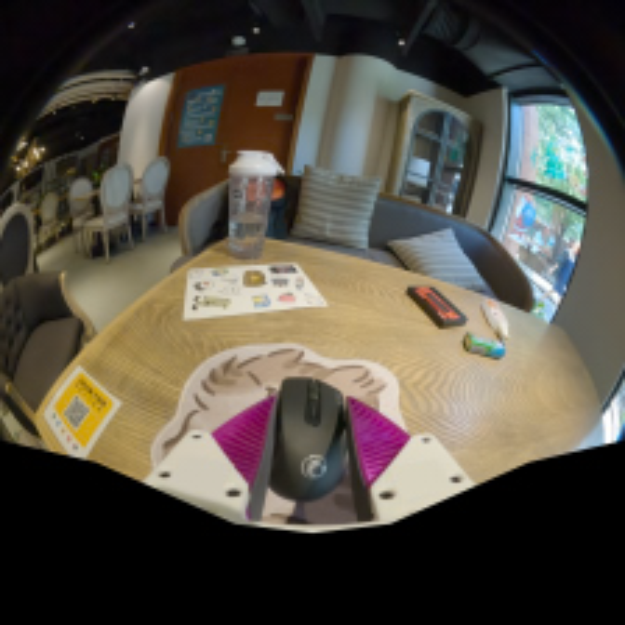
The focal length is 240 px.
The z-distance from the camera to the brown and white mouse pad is 23.7 cm.
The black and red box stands 1.7 cm high.
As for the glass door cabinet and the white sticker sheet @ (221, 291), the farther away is the glass door cabinet.
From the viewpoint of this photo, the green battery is 33.8 cm away.
